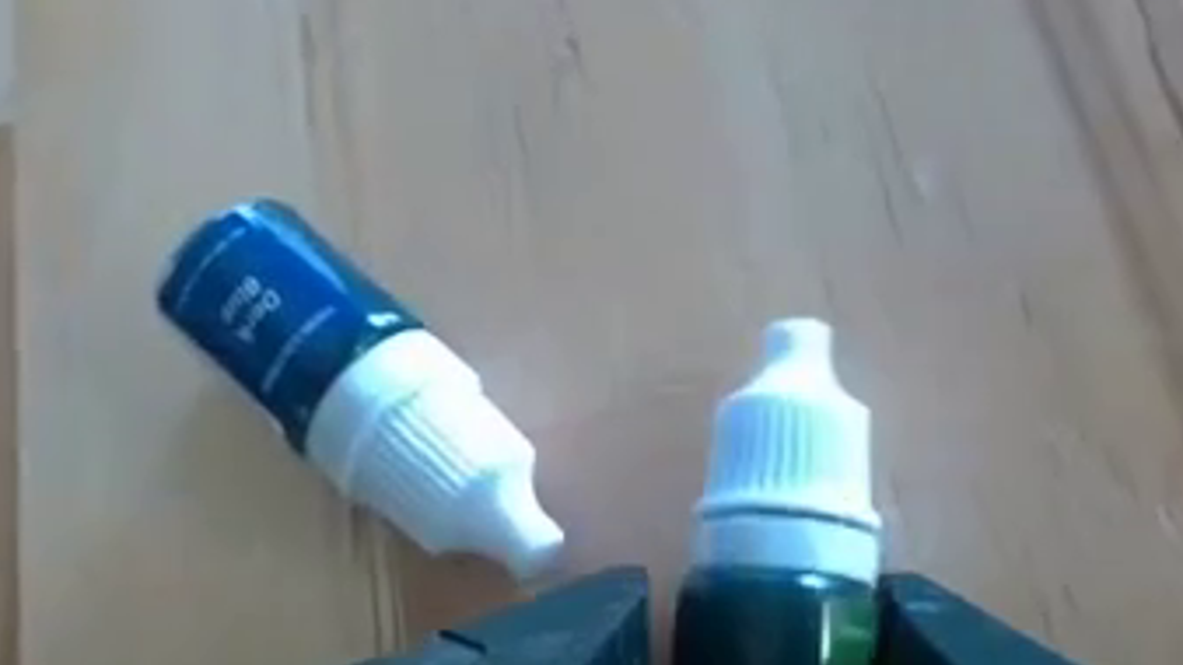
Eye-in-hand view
**Question:** How distant is the blue bottle at pixel (306, 344) from the green dropper bottle at pixel (778, 649)? Reply in plain English.
**Answer:** Roughly 2.1 inches.

**Question:** How long would the blue bottle at pixel (306, 344) be if I held it up to a ruler? Reply in plain English.
**Answer:** I'd guess 1.9 inches.

**Question:** For my lab report, what is the width of the blue bottle at pixel (306, 344)? Reply in plain English.
**Answer:** About 0.7 inches, judging by the image.

**Question:** Estimate the camera's range to the blue bottle at pixel (306, 344). Reply in plain English.
**Answer:** That's 4.3 inches.

